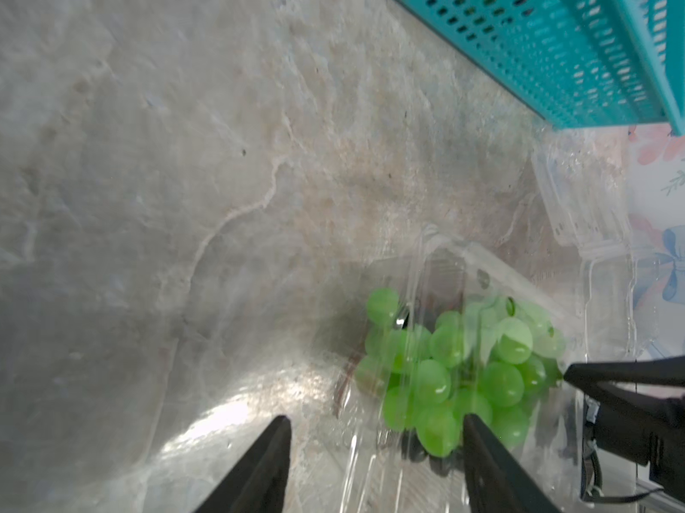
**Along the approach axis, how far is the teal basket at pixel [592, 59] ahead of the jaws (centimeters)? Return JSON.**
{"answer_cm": 18.1}

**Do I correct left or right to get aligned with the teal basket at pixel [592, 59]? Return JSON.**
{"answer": "right"}

